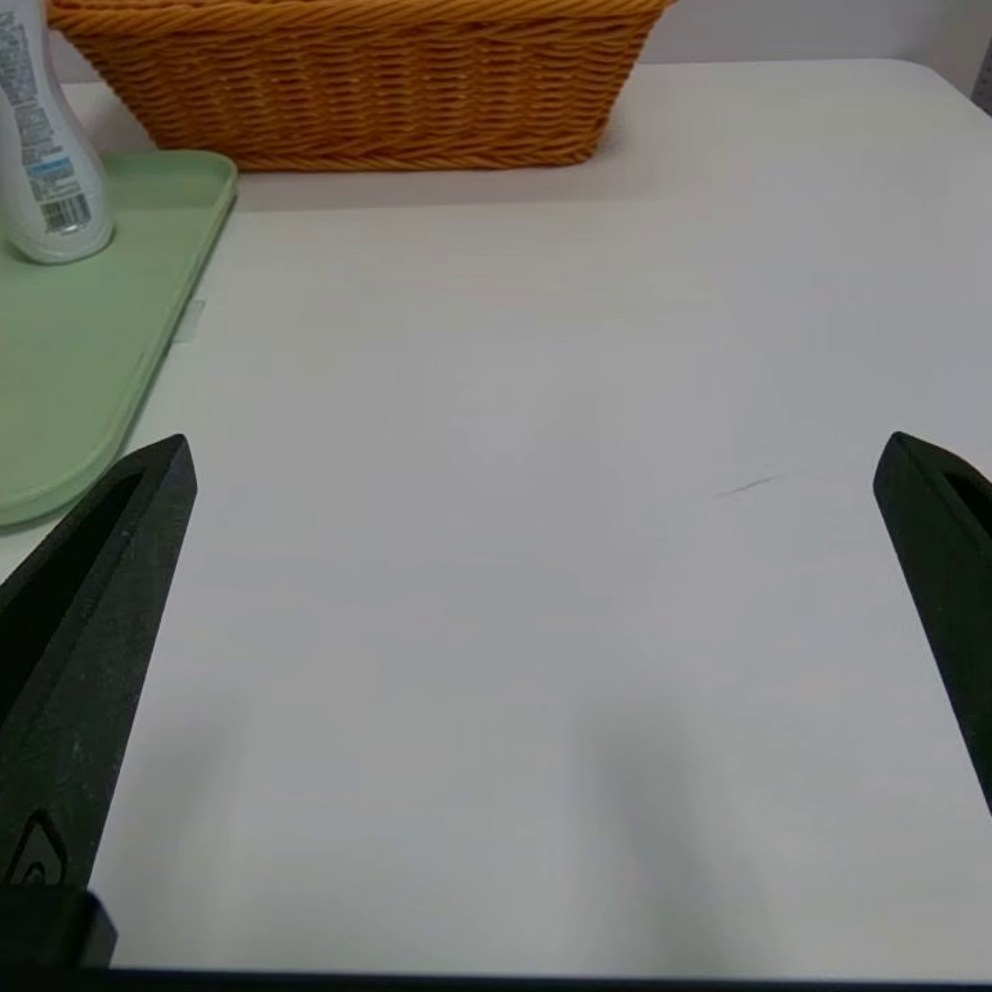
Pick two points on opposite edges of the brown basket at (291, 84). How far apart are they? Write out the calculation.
Physical span ≈ 24.3 cm
Opposite edges: (110, 85), (622, 85)
Span in pixels = 622 − 110 = 512 px
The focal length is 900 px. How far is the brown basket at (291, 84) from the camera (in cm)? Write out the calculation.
Depth = focal length × physical span / span in pixels = 900 × 24.3 / 512 = 42.7 cm
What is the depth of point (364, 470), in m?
0.285
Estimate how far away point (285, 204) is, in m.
0.434
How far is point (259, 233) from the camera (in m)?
0.412
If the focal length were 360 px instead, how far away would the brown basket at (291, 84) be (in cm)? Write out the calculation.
Depth = focal length × physical span / span in pixels = 360 × 24.3 / 512 = 17.1 cm
